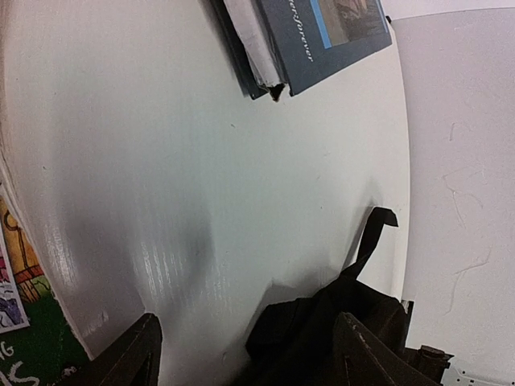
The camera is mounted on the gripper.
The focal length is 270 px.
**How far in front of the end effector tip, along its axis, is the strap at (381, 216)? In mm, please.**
~195 millimeters

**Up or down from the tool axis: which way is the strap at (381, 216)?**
down

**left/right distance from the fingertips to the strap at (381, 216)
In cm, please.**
15.5 centimeters right

